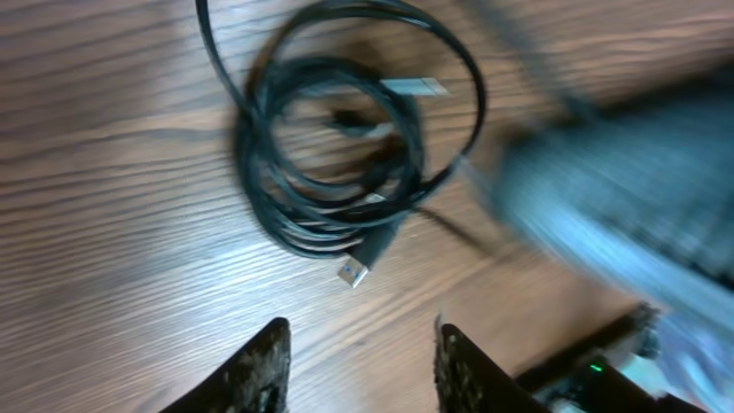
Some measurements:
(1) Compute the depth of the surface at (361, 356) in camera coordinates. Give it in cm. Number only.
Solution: 30.5
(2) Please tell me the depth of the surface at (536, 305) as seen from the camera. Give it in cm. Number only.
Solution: 39.5
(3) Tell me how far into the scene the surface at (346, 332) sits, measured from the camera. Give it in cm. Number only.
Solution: 28.5
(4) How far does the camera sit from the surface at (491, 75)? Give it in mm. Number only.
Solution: 248
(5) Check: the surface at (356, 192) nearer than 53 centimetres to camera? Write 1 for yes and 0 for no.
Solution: 1
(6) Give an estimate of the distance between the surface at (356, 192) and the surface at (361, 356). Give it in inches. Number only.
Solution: 5.8
